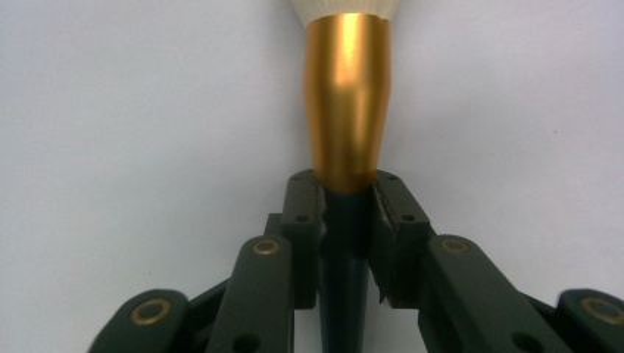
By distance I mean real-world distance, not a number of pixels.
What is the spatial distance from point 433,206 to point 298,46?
2.86 inches

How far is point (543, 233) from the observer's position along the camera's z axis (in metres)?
0.116

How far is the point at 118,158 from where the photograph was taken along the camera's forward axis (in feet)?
0.349

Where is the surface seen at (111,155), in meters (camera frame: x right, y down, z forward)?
(-0.068, -0.007, 0.106)

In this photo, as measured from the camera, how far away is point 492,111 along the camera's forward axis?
112 mm

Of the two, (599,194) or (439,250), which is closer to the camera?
(439,250)

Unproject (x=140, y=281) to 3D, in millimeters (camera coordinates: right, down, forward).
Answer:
(-60, 36, 110)

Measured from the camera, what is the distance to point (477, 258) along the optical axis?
0.209ft

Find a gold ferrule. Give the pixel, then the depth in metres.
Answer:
(348, 102), 0.074 metres

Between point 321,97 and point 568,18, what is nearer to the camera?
point 321,97

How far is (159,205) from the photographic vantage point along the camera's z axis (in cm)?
10.8

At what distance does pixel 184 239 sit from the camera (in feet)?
0.359

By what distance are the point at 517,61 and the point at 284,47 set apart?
0.081 meters

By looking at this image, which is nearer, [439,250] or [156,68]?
[439,250]

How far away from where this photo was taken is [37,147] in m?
0.105

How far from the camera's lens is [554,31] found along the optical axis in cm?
11.1

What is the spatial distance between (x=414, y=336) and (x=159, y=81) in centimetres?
12.6

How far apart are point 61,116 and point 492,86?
0.481 ft
